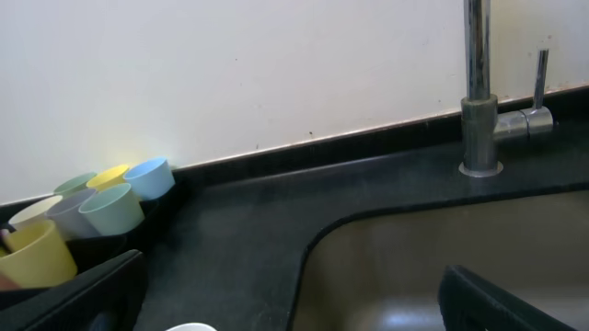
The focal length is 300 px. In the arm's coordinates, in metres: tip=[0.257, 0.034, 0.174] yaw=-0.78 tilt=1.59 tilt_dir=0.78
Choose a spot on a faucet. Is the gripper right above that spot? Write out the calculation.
Faucet: at (477, 92)
Spot straight below the gripper: below the picture
Offset right in the picture ≈ 0.196 m
Offset up in the picture ≈ 0.281 m
Picture right, in the arm's axes = (cos(yaw), sin(yaw)) = (cos(-0.78), sin(-0.78)) = (0.711, -0.703)
Picture up, in the arm's axes = (-sin(yaw), cos(yaw)) = (0.703, 0.711)
Move = offset right × picture right + offset up × picture up = 0.196 × (0.711, -0.703) + 0.281 × (0.703, 0.711) = (0.337, 0.062) m
Goal = tip + move = (0.257, 0.034) + (0.337, 0.062) = (0.594, 0.096) m
Distance to move = √(0.337² + 0.062²) = 0.343 m
Lined up (within 0.02 m)? 0.343 ≥ 0.02, so no
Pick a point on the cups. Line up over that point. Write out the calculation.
Cups: at (92, 211)
Spot straight below the gripper: below the picture
Offset right in the picture ≈ -0.323 m
Offset up in the picture ≈ 0.267 m
Picture right, in the arm's axes = (cos(yaw), sin(yaw)) = (cos(-0.78), sin(-0.78)) = (0.711, -0.703)
Picture up, in the arm's axes = (-sin(yaw), cos(yaw)) = (0.703, 0.711)
Move = offset right × picture right + offset up × picture up = -0.323 × (0.711, -0.703) + 0.267 × (0.703, 0.711) = (-0.042, 0.417) m
Goal = tip + move = (0.257, 0.034) + (-0.042, 0.417) = (0.215, 0.451) m
Distance to move = √((-0.042)² + 0.417²) = 0.419 m
Lined up before moving (within 0.02 m)? 0.419 ≥ 0.02, so no
